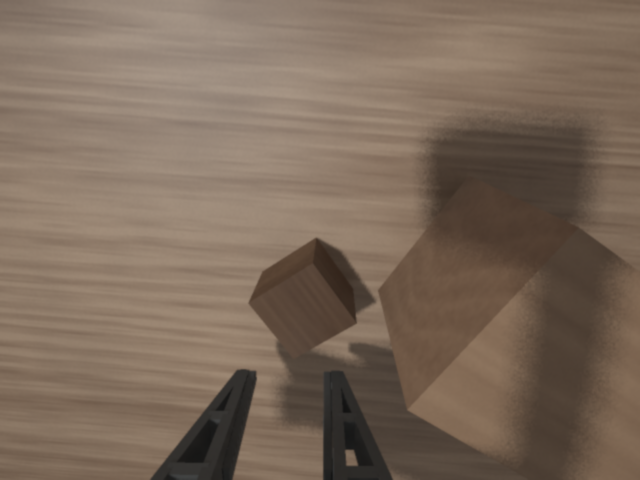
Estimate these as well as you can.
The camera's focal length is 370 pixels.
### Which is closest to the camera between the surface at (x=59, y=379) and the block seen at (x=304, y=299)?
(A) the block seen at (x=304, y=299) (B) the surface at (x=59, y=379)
(A) the block seen at (x=304, y=299)

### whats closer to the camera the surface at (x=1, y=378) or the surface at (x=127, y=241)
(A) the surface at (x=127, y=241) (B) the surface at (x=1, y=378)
(A) the surface at (x=127, y=241)

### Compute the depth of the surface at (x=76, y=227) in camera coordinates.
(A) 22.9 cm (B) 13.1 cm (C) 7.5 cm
(B) 13.1 cm

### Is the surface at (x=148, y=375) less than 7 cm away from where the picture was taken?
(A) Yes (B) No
(B) No

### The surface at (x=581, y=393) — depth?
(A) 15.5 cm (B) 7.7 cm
(B) 7.7 cm

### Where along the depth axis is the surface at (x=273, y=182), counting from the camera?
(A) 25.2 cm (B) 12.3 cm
(B) 12.3 cm

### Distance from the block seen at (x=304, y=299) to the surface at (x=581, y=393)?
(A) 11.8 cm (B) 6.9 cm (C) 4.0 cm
(B) 6.9 cm

